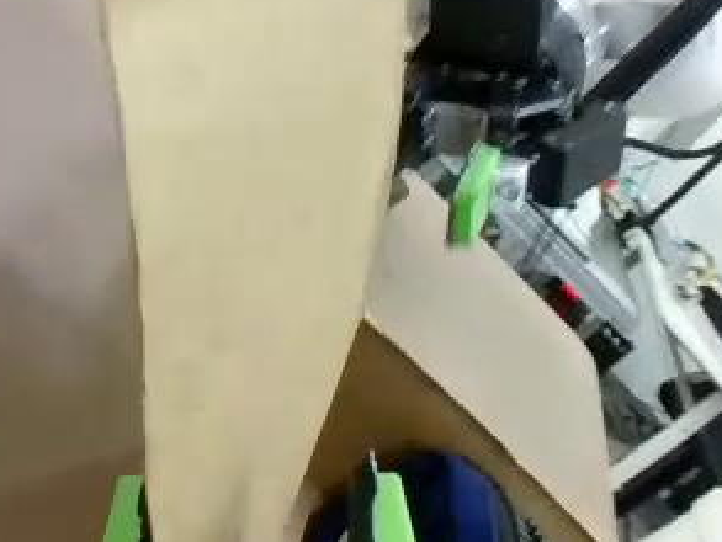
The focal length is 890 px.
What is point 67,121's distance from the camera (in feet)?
1.517

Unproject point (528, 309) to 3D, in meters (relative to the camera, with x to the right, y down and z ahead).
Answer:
(0.156, 0.035, 0.819)

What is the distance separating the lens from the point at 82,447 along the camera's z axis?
0.330 metres

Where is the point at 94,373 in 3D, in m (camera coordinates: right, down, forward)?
(-0.110, 0.043, 0.360)

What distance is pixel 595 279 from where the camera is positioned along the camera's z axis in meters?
1.784

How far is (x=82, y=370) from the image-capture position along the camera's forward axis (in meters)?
0.356

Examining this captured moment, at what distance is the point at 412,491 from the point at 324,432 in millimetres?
59

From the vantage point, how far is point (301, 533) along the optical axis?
38.8 cm

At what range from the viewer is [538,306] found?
0.848 meters

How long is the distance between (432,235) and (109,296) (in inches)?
15.66

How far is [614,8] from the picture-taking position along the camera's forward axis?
0.464 m

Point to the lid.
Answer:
(240,141)

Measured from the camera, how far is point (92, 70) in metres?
0.520
